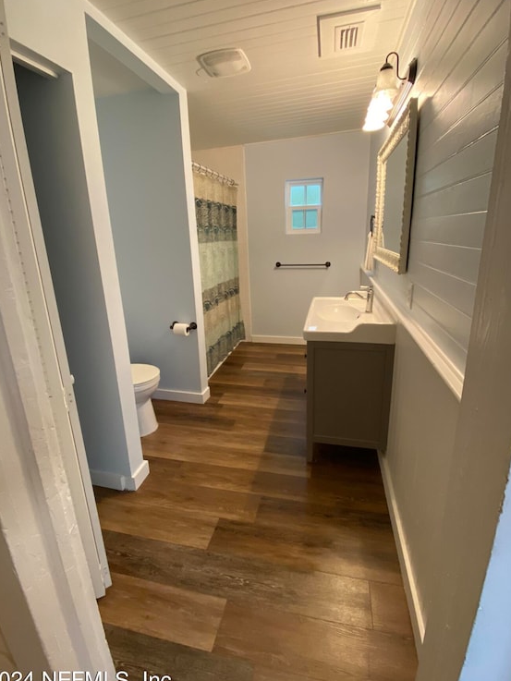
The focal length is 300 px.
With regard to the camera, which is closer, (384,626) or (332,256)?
(384,626)

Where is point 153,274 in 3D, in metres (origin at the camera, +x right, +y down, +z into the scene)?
(-0.80, -0.53, 2.36)

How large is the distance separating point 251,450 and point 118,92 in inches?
102

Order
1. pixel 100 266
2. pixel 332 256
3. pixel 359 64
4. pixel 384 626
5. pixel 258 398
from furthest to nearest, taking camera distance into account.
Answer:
pixel 332 256
pixel 258 398
pixel 359 64
pixel 100 266
pixel 384 626

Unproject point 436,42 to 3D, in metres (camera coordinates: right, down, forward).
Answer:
(0.63, -1.03, 0.95)

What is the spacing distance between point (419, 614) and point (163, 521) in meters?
1.12

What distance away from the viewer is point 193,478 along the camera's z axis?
71.4 inches

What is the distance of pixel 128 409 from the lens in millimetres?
1636

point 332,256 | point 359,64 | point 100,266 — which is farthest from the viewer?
point 332,256

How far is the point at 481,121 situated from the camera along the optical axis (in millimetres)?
657

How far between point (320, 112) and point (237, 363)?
248 cm

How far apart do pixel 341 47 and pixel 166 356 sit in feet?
7.73

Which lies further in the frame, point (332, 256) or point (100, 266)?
point (332, 256)

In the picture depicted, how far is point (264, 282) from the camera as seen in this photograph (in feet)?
12.0

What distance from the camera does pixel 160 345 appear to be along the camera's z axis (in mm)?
2550

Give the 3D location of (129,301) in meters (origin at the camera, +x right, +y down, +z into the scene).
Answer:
(-1.04, -0.34, 2.50)

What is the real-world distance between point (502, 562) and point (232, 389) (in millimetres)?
2409

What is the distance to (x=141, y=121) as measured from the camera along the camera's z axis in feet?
6.59

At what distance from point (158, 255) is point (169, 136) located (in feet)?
2.70

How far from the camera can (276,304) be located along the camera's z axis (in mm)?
3720

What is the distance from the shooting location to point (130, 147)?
2.08m

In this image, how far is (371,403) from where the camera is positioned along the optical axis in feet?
5.54

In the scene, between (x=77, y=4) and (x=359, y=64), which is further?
(x=359, y=64)
